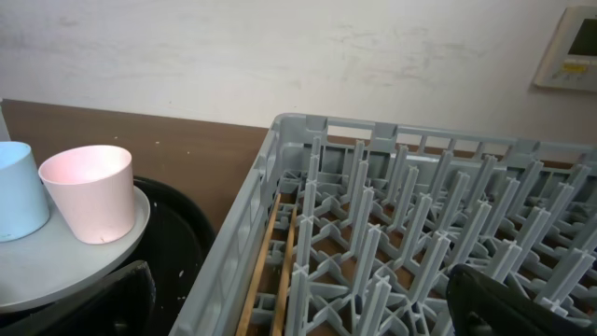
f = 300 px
**Question:** does the gripper need to shift right to line up with the pink cup
**Answer:** no

**Question:** How far is the grey dishwasher rack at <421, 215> from the end of the gripper fingers? No need to be exact.
**Answer:** approx. 23 centimeters

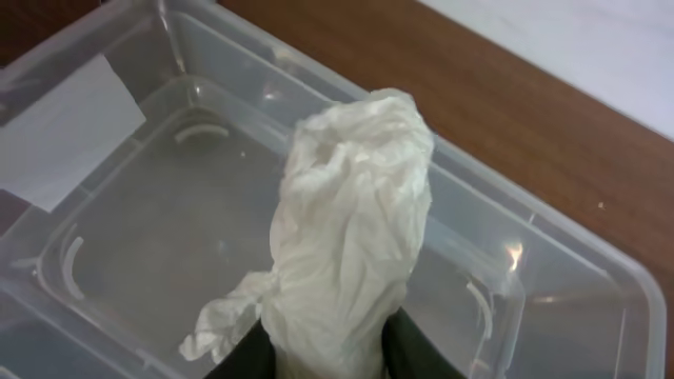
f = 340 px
**Question:** How far is the crumpled white paper ball at <353, 221> from the end of the gripper fingers? No need to be exact.
**Answer:** approx. 3 centimeters

